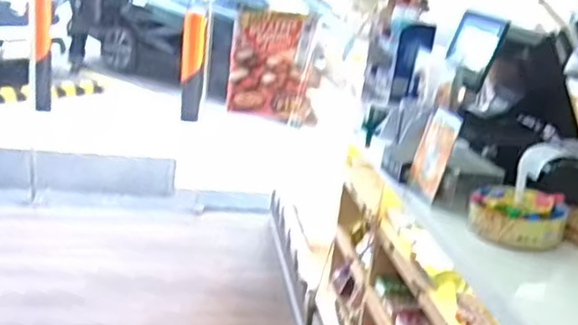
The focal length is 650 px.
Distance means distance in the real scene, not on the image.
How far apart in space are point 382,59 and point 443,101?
0.537 meters

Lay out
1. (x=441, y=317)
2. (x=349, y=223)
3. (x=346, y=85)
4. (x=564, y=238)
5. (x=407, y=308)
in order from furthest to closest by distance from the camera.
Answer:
(x=346, y=85) > (x=349, y=223) > (x=407, y=308) > (x=441, y=317) > (x=564, y=238)

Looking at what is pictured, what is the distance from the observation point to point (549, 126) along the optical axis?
1650mm

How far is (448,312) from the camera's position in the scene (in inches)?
57.24

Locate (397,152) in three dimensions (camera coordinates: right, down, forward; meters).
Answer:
(0.291, -0.026, 1.721)

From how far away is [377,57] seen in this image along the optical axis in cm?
219.7

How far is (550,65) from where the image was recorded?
1570 millimetres

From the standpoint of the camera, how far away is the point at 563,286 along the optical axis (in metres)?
1.329

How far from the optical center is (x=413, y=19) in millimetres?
2092

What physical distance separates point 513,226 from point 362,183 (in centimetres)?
103.9

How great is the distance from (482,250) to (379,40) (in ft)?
3.291

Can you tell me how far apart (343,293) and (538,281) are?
1.137 metres

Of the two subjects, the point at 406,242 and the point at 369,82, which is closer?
the point at 406,242

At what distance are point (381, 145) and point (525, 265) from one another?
1.902 ft

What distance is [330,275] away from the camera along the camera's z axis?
2.487m

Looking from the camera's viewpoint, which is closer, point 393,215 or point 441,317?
point 441,317

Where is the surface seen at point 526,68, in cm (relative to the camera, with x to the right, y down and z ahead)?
(59.4, -23.6, 159.5)

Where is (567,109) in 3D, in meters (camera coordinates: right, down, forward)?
(0.716, -0.137, 1.636)

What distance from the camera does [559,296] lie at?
132.8cm

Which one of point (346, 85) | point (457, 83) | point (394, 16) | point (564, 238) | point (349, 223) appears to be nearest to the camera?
point (564, 238)

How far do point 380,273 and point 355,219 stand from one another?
431 mm

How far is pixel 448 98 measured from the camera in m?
1.643

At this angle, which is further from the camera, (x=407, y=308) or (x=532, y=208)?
(x=407, y=308)
